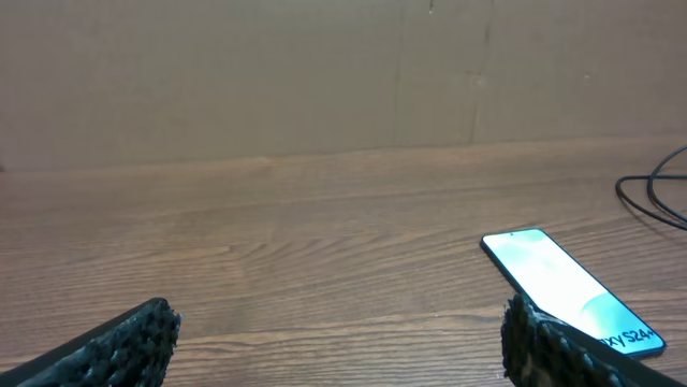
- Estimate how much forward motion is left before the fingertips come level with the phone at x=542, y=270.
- 20.1 cm
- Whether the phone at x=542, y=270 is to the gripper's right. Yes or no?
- yes
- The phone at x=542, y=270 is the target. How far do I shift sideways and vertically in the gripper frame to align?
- right 19.4 cm, then down 14.3 cm
